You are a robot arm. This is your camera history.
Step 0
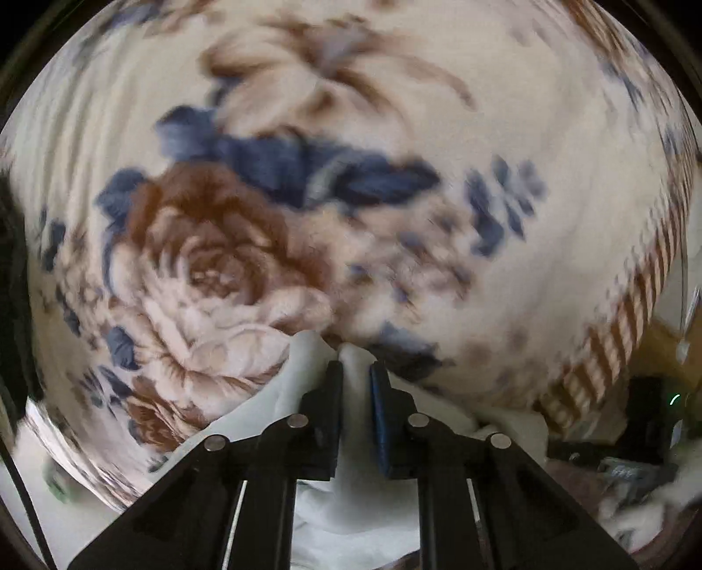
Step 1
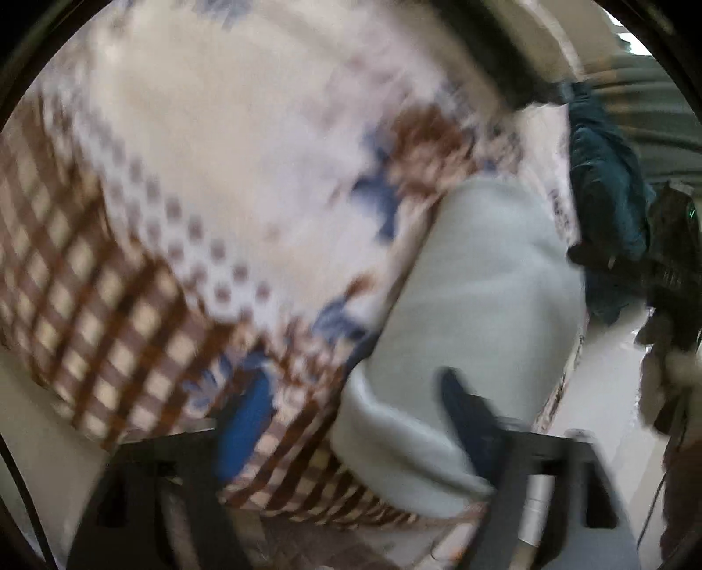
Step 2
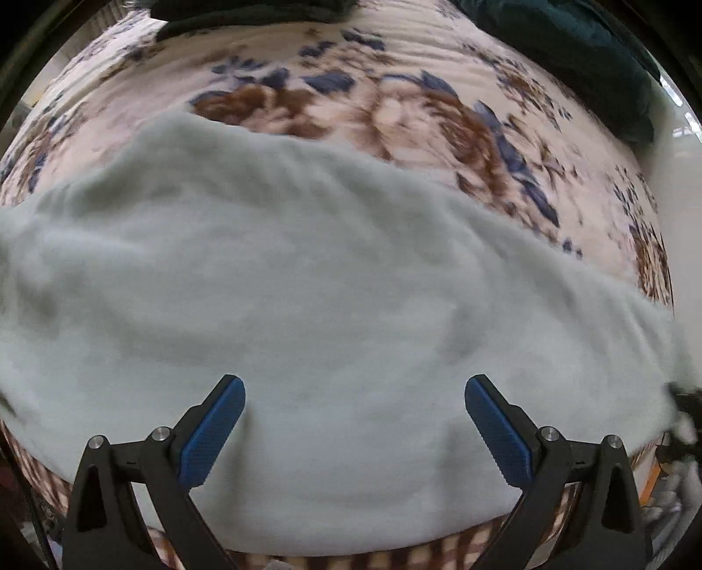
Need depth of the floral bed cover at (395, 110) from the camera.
approx. 18.6cm
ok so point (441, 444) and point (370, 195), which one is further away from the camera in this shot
point (370, 195)
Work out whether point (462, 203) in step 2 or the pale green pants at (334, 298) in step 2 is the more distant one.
point (462, 203) in step 2
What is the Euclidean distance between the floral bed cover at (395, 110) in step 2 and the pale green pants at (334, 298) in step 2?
approx. 17.0cm
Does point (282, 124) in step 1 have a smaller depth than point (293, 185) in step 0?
no
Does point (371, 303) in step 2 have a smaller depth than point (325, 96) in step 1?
yes
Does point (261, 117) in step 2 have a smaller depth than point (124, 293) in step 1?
no
